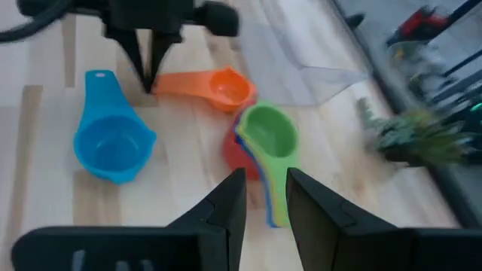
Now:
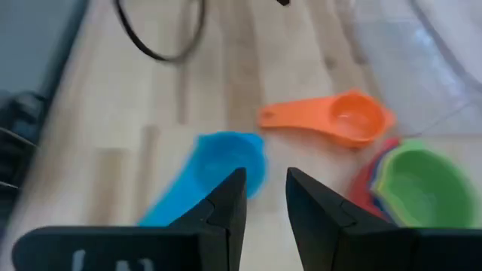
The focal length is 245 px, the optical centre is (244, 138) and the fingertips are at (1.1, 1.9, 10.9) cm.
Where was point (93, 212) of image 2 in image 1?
out of view
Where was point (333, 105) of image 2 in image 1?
[213, 78]
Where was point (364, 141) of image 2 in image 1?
[236, 105]
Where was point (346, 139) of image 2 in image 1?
[224, 104]
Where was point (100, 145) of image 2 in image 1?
out of view
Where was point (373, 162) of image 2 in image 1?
[237, 114]
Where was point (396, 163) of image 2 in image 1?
[251, 115]
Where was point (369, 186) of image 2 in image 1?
[234, 129]
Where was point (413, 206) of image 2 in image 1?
[261, 141]
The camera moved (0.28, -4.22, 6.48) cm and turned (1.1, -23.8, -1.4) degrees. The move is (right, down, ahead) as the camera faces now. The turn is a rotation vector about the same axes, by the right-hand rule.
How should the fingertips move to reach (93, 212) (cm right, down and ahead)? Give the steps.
Same point in image 1: out of view, so can't triangulate
Estimated depth ≈ 22.0 cm
Right of the camera ≈ -13.7 cm
Down from the camera ≈ 6.7 cm
From the fingertips = (right, down, depth) - fingertips = (-13.7, 6.7, 22.0) - (1.1, 1.9, 10.9) = (-14.8, 4.8, 11.1) cm
If I closed now, would that point be between the fingertips? no
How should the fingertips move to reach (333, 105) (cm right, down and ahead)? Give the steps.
Same point in image 1: (213, 78)
Lens distortion: small
Corrected for the turn = (213, 78) rotated by (-1.1, 23.8, 1.4) degrees = (318, 81)
Parallax in y = 81 - 105 = -24 px
Pixels from centre = 81 - 138 = -57 px
Depth = (focal length × move down - pixels from centre × move ahead) / parallax = (245 × (-4.22) - (-57) × 6.48) / (-24) = (-1033.9 - (-369.36)) / (-24) = -664.54 / (-24) = 27.7 cm
Right of the camera = (x - centre x) × depth / focal length = (333 - 244) × 27.7 / 245 = 10.1 cm
Down from the camera = (y - centre y) × depth / focal length = (105 - 138) × 27.7 / 245 = -3.7 cm
From the fingertips = (right, down, depth) - fingertips = (10.1, -3.7, 27.7) - (1.1, 1.9, 10.9) = (9.0, -5.6, 16.8) cm
If I closed now, would that point be between the fingertips? no
